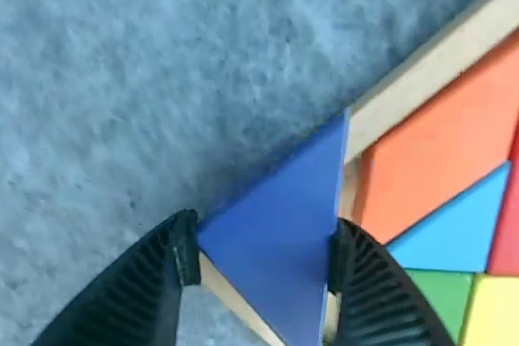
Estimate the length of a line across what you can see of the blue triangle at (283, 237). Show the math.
Actual size: about 3.1 cm
Edges: (202, 227), (328, 243)
Apparent size = sqrt((328 - 202)^2 + (243 - 227)^2) = 127 px
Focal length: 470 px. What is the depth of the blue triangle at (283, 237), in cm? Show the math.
Depth = focal length * actual size / apparent size = 470 * 3.1 / 127 = 11.5 cm
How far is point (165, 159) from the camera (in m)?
0.132
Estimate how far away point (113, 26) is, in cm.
12.2
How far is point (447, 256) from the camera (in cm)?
13.1
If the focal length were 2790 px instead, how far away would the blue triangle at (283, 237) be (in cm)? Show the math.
Depth = focal length * actual size / apparent size = 2790 * 3.1 / 127 = 68.1 cm
